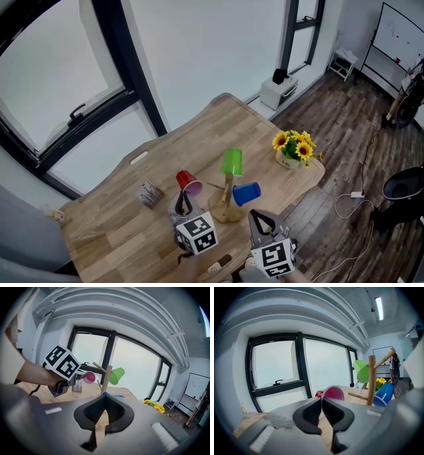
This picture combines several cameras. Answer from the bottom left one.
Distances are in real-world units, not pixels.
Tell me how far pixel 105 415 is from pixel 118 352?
1.088 meters

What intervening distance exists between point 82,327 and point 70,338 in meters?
0.379

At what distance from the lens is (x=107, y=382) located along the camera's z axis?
0.201m

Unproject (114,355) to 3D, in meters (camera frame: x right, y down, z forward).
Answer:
(0.202, -0.311, 1.062)

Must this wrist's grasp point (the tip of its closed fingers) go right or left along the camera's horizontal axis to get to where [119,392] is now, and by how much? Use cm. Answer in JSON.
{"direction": "right", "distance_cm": 19.2}

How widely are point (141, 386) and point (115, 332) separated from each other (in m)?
1.532

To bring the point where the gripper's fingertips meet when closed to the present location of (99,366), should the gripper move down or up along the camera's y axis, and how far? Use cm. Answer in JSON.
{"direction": "up", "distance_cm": 6.4}

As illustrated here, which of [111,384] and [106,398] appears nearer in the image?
[106,398]

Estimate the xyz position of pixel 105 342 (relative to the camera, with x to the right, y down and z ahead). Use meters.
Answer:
(-0.015, -0.611, 0.989)

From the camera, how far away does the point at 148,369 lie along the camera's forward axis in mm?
1140

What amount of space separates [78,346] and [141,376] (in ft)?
5.678

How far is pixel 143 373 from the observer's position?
45.22 inches

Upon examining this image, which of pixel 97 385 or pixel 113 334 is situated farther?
pixel 113 334

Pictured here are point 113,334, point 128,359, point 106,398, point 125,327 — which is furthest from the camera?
point 128,359

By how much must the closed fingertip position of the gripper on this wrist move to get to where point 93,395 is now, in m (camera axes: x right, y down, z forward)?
(-0.121, 0.207, 0.364)

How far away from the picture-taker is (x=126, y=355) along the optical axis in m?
1.069

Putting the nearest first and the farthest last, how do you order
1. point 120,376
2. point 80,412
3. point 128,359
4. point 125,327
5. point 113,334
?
point 80,412, point 120,376, point 125,327, point 113,334, point 128,359

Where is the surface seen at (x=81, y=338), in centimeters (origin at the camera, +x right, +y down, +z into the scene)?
(-55.1, -73.2, 96.1)

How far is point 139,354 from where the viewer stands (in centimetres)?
107.0

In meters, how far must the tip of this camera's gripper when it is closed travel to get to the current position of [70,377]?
0.108

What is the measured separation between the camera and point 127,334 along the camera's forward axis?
0.882 metres

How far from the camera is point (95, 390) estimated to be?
56.7cm

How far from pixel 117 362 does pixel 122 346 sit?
400mm

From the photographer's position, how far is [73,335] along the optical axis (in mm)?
878

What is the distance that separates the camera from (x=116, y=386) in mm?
1171

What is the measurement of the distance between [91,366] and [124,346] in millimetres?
870

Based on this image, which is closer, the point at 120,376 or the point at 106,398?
the point at 106,398
